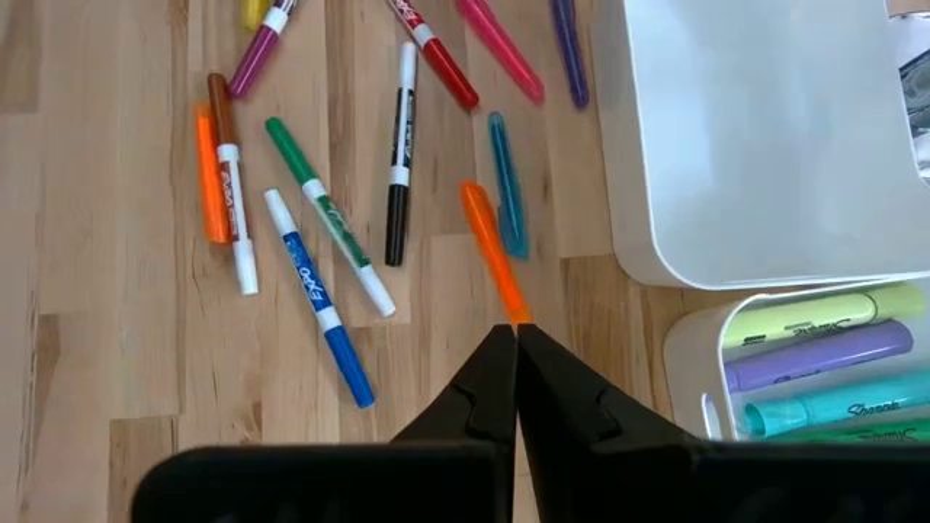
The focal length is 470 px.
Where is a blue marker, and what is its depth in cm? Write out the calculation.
Position in the image: (327, 317)
Edge pixels: (271, 191), (367, 405)
Span in the image = sqrt((367 - 271)^2 + (405 - 191)^2) = 235 px
Real span: about 13.5 cm
Depth = focal length * real span / span in the image = 470 * 13.5 / 235 = 27.0 cm
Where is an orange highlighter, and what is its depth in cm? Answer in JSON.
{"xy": [475, 202], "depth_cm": 27.1}
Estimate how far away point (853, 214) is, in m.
0.245
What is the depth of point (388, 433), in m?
0.262
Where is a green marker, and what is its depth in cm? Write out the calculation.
Position in the image: (305, 175)
Edge pixels: (270, 119), (391, 315)
Span in the image = sqrt((391 - 270)^2 + (315 - 119)^2) = 230 px
Real span: about 13.7 cm
Depth = focal length * real span / span in the image = 470 * 13.7 / 230 = 28.0 cm
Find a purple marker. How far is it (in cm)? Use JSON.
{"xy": [866, 343], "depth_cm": 24.1}
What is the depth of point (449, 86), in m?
0.285
